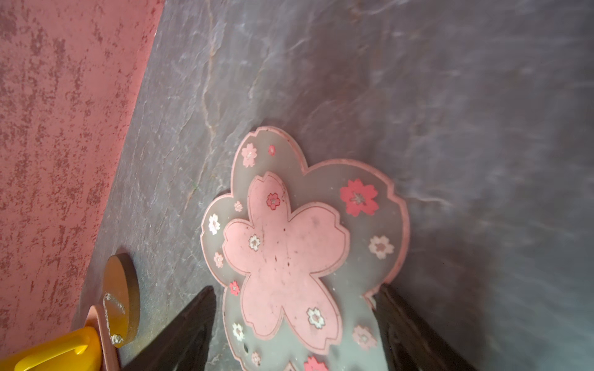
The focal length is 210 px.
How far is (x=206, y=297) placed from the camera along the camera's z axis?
8.7 centimetres

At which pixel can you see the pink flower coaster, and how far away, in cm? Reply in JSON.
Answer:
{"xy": [286, 251], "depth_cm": 12.7}

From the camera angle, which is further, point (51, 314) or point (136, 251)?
point (51, 314)

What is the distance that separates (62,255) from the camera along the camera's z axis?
39.7cm

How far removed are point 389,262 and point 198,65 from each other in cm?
21.4

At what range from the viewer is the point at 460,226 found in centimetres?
8.1

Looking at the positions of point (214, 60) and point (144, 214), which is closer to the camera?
point (214, 60)

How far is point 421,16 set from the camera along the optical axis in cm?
9.1

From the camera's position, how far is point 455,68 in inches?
3.27

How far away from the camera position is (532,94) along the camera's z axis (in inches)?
2.79

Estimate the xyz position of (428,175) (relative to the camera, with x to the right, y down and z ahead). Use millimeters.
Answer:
(57, -2, 88)

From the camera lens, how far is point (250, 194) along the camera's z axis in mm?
147

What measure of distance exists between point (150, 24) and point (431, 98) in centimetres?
34.4

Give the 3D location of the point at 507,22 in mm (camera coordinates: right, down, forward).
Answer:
(77, -53, 75)

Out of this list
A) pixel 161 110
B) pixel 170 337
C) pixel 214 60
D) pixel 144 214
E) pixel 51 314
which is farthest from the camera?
pixel 51 314

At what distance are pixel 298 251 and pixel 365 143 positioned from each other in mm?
67

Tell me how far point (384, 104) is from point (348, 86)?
22mm

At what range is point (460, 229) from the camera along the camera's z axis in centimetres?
8.1
